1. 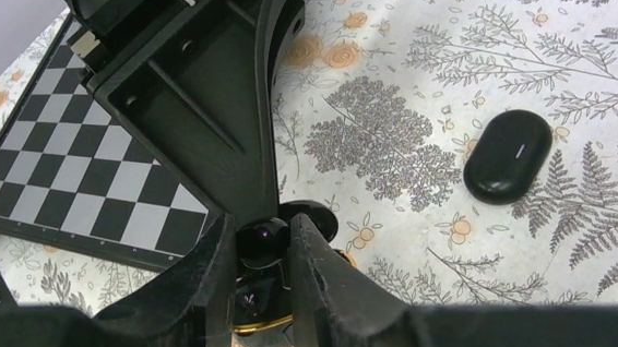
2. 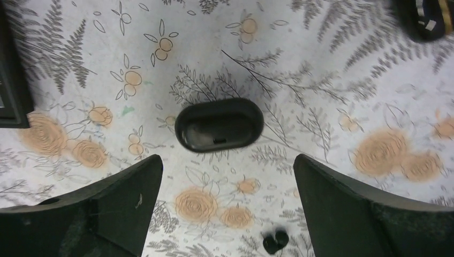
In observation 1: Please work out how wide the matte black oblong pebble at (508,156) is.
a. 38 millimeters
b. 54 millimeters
a

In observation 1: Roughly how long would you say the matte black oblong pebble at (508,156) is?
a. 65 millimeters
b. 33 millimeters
a

